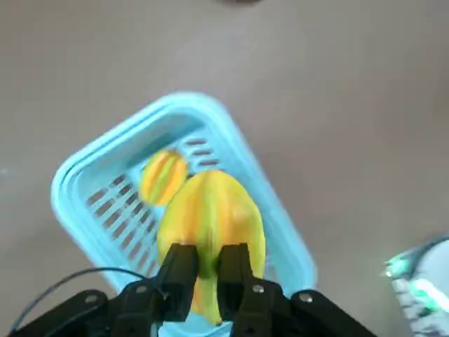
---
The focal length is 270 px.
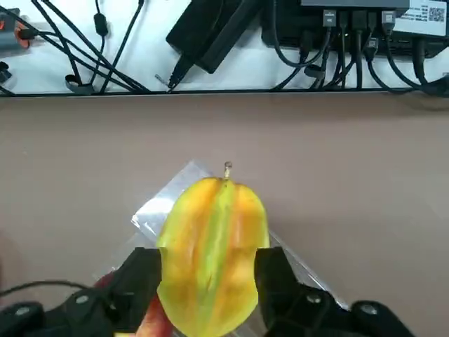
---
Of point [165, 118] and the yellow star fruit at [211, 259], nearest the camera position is the yellow star fruit at [211, 259].
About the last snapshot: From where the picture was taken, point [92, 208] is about 15 inches away.
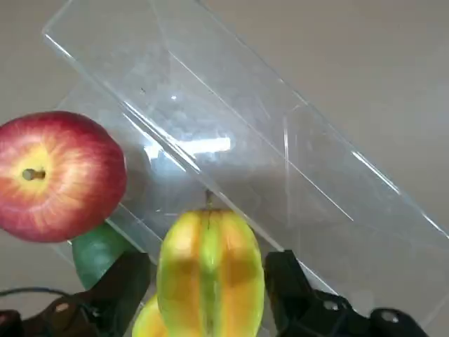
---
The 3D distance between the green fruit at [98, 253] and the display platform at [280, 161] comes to 8 inches.
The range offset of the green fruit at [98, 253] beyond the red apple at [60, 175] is 3 inches.
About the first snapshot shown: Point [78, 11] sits 17 inches from the camera.
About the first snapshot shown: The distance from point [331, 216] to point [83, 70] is 21 inches.
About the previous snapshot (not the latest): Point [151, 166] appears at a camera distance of 15 inches.
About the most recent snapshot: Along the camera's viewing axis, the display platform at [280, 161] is 12 inches out.
